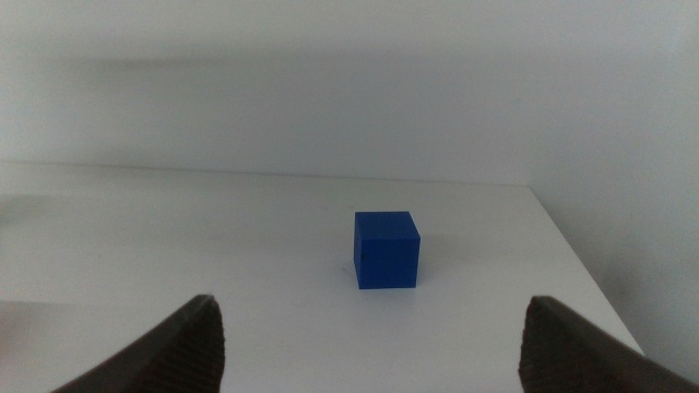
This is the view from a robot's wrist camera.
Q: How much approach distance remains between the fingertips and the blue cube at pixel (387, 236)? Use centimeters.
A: Measured along the approach axis, the fingertips are short of the blue cube at pixel (387, 236) by 27.6 cm.
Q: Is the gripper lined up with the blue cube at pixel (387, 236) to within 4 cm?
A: no
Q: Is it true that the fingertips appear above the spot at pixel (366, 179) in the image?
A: No.
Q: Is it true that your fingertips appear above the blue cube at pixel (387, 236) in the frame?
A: No.
